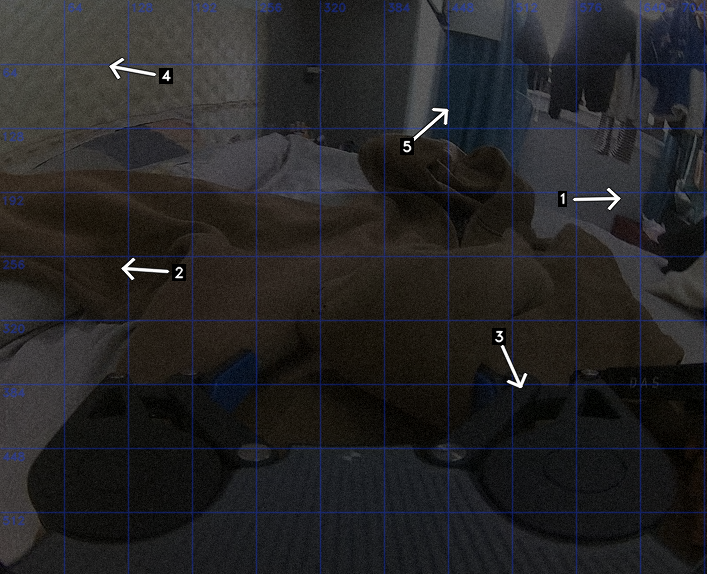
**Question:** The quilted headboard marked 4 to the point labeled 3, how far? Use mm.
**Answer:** 899 mm

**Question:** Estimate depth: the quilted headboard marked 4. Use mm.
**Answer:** 490 mm

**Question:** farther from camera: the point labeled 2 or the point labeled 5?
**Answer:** The point labeled 5

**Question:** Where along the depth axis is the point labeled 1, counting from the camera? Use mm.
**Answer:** 1818 mm

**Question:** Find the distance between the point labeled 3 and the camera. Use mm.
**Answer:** 87 mm

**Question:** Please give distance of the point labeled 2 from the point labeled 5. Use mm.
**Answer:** 2190 mm

